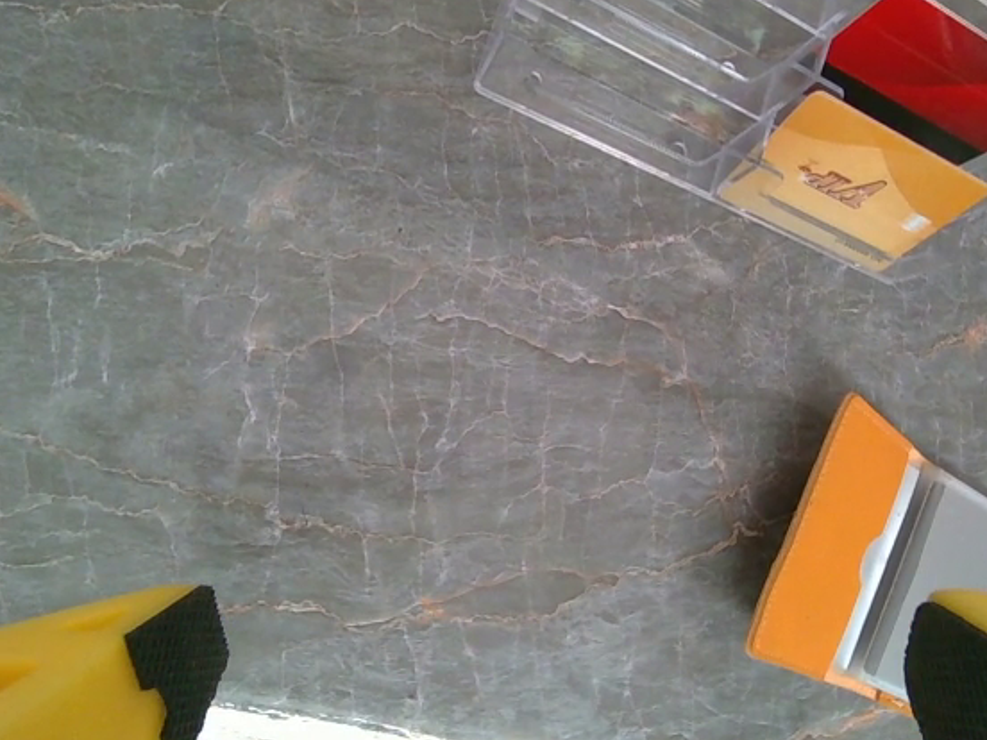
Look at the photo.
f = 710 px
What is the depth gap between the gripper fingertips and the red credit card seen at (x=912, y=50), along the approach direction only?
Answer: The forward offset of the red credit card seen at (x=912, y=50) from the gripper's fingertips along the gripper's axis is 186 mm.
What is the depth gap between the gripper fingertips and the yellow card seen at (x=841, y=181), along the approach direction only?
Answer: The forward offset of the yellow card seen at (x=841, y=181) from the gripper's fingertips along the gripper's axis is 198 mm.
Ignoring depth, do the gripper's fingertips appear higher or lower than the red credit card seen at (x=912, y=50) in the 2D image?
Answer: In the 2D image, the gripper's fingertips appear lower than the red credit card seen at (x=912, y=50).
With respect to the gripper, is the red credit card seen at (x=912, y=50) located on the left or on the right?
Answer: Relative to the gripper, the red credit card seen at (x=912, y=50) is on the right.
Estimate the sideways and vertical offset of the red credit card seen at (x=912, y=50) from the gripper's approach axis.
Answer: The in-plane displacement from the gripper axis to the red credit card seen at (x=912, y=50) amounts to 114 mm to the right and 64 mm up.
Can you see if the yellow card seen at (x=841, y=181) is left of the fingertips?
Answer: No.
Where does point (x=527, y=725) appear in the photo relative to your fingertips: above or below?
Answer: Point (x=527, y=725) appears below the fingertips in the photo.
